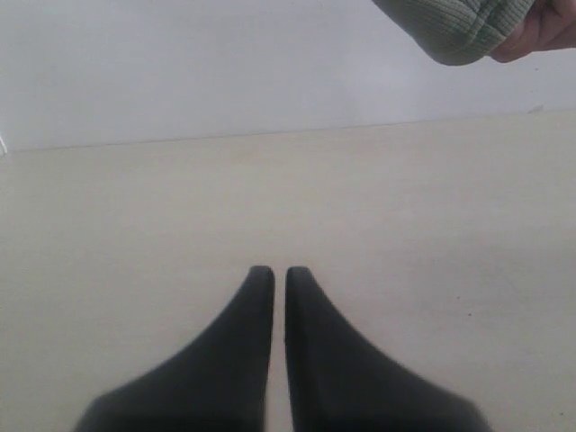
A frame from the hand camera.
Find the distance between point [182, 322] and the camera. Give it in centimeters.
Approximately 36.3 cm.
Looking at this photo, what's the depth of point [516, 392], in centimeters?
29.2 cm from the camera.
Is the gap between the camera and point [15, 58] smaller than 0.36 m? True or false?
False
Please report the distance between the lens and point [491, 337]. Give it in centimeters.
It's 33.3 cm away.
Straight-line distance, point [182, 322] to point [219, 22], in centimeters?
About 39.8 cm apart.
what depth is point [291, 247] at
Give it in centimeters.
Somewhere near 43.8 cm.
